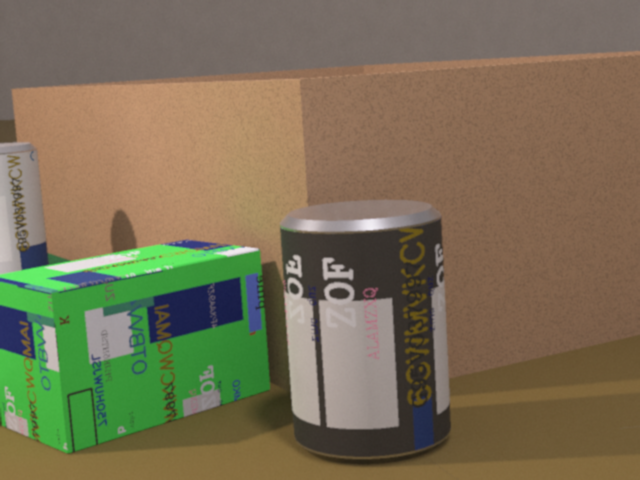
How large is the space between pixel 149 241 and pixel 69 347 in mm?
258

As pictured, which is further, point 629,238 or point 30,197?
point 30,197

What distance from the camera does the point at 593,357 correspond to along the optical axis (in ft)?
2.107

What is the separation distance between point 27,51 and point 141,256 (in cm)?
458.3

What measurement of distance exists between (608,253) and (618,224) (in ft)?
0.061

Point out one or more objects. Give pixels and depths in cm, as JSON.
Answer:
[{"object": "box", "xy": [130, 341], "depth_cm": 55.2}]

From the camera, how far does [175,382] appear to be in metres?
0.573

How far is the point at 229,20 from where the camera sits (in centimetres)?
431.9

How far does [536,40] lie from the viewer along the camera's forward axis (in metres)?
3.661

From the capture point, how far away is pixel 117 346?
21.55 inches

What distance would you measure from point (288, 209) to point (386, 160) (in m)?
0.057

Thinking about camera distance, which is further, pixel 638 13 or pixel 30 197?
pixel 638 13

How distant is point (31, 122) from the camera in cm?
102.6

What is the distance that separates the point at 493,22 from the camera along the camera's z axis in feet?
12.242

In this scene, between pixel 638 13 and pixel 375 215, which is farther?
pixel 638 13

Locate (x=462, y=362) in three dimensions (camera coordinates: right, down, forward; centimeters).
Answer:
(8.0, 6.8, 62.2)

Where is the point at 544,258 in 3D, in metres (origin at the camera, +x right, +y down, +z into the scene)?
(0.130, 0.011, 0.642)

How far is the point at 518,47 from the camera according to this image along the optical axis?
369.8 cm
